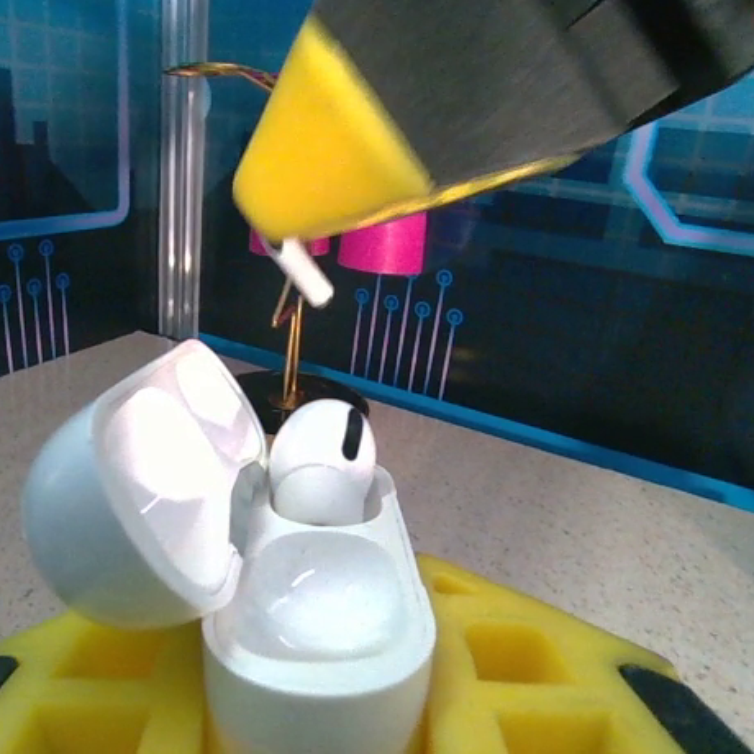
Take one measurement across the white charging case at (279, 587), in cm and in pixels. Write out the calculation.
Physical size ≈ 3.9 cm
Edge pixels: (87, 407), (420, 720)
Size in the image = √((420 - 87)² + (720 - 407)²) = 457 px
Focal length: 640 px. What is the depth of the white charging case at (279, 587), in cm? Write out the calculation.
Distance from the camera = focal length · physical size / size in the image = 640 · 3.9 / 457 = 5.5 cm
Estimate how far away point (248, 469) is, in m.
0.079
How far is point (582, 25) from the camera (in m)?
0.101
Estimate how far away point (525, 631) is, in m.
0.068
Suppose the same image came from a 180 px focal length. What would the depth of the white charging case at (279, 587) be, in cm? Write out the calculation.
Distance from the camera = focal length · physical size / size in the image = 180 · 3.9 / 457 = 1.5 cm
